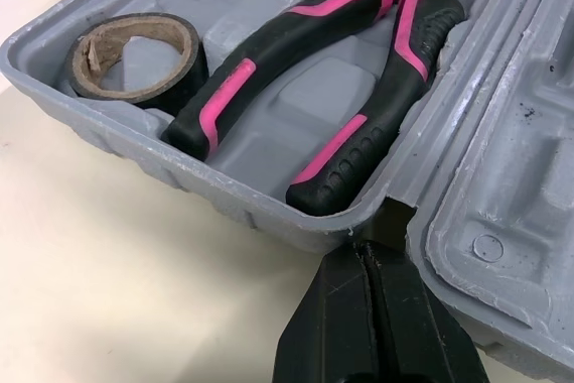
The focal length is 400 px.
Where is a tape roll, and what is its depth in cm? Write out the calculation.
Position in the image: (136, 49)
Opposite edges: (72, 45), (207, 71)
Span in the image = √((207 − 72)² + (71 − 45)²) = 137 px
Actual span ≈ 4.4 cm
Depth = focal length × actual span ÷ span in the image = 400 × 4.4 ÷ 137 = 12.8 cm
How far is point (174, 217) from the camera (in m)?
0.110
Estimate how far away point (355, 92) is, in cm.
12.3
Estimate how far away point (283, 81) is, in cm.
12.5
